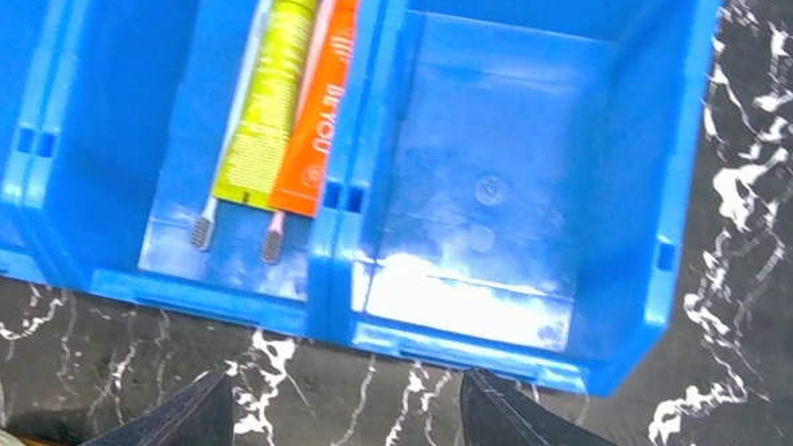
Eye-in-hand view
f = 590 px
How far away from the viewer does the lime-green tube @ <245, 182> sit? I need it in inches. A rough figure will do.
Along the camera's viewing axis, the lime-green tube @ <245, 182> is 15 in out.
how far do the fingers have to go forward to get to the orange tube @ <300, 179>
I need it in inches. A rough figure will do.
The approach-axis offset between the TCP and the orange tube @ <300, 179> is 8 in.
Tell me the sideways distance I'd have to cover to line up with the orange tube @ <300, 179>. I need it in inches. A rough figure will do.
The lateral move that lines the hand up with the orange tube @ <300, 179> is 1 in to the left.
what sideways move puts the gripper in line with the lime-green tube @ <245, 182>? I need it in inches. A rough figure will do.
Laterally, the lime-green tube @ <245, 182> lies away from the gripper tips by 2 in to the left.
